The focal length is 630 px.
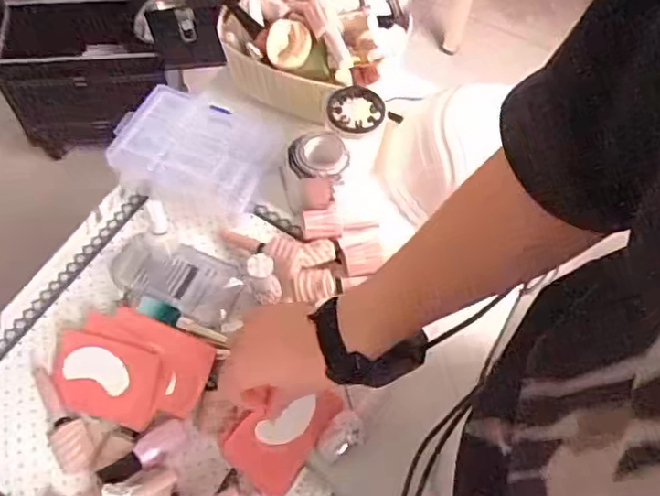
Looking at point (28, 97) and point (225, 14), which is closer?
point (225, 14)

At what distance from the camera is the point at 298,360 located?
49.0 centimetres

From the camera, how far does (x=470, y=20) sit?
1.818m

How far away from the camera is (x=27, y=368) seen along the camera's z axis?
597 millimetres

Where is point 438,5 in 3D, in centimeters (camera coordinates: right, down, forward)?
(29.9, -66.6, 173.1)

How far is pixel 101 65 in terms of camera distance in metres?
1.309

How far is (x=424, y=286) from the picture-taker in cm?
45.9

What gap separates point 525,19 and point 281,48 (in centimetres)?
146.8

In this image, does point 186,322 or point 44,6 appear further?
point 44,6

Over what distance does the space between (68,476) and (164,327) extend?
0.499ft

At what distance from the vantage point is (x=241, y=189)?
0.652 m

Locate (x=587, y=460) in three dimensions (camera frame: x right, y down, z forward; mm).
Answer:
(128, 105, 311)

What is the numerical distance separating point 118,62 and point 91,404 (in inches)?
36.57

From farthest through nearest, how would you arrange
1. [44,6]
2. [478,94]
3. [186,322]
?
[44,6] → [478,94] → [186,322]

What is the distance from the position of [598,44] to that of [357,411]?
0.375 meters

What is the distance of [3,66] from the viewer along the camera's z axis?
1268 mm

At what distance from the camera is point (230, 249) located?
66.1cm

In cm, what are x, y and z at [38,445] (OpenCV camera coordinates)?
(-26.4, 17.8, 56.9)

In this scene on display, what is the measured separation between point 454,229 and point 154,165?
344mm

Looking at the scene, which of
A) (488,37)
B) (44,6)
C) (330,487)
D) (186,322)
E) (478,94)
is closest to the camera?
(330,487)

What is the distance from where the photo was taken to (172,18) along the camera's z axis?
1211 millimetres

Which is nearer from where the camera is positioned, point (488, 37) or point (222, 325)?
point (222, 325)

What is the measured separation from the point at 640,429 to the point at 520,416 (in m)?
0.128
